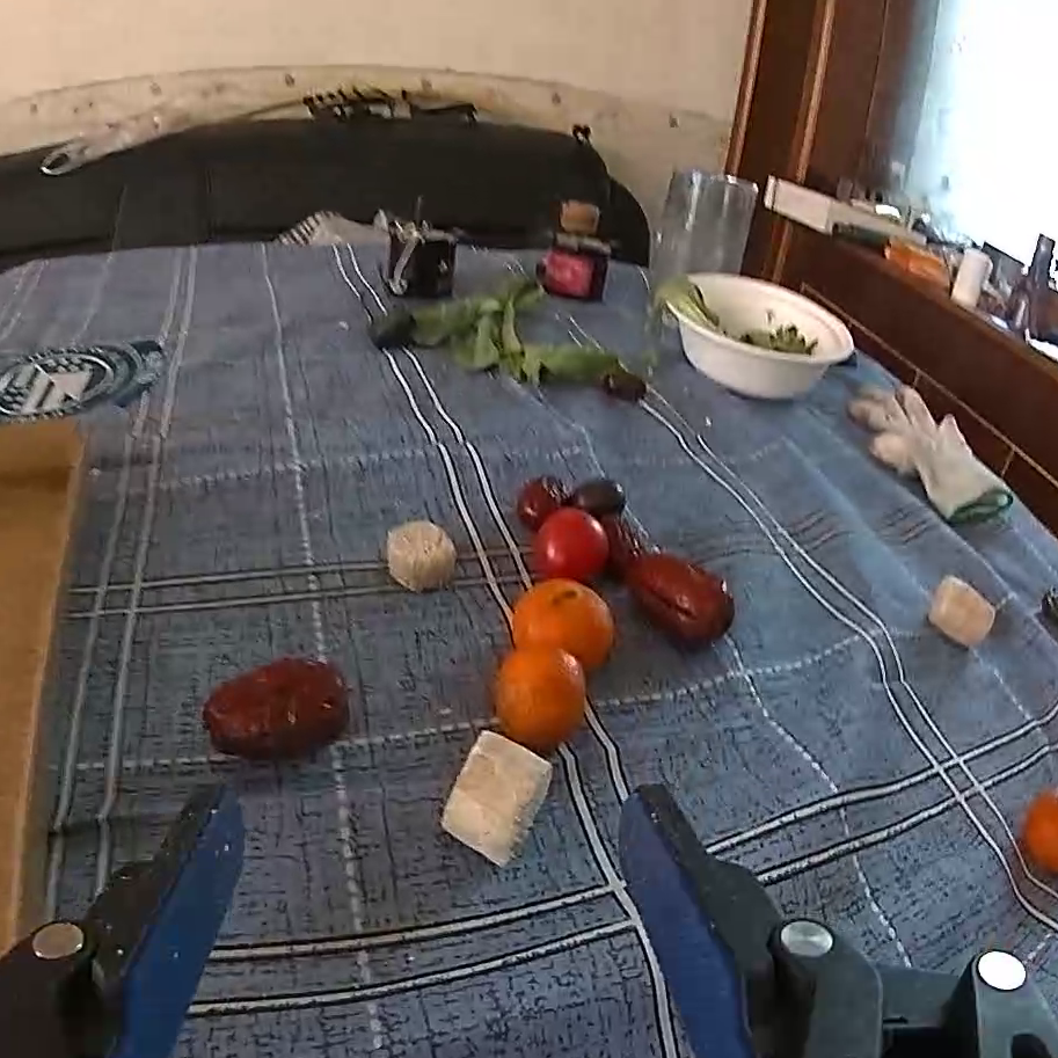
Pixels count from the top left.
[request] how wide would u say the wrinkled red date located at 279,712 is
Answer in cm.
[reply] 2.8 cm
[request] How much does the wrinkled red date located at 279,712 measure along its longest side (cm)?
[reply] 4.3 cm
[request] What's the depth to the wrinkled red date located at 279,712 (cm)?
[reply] 20.0 cm
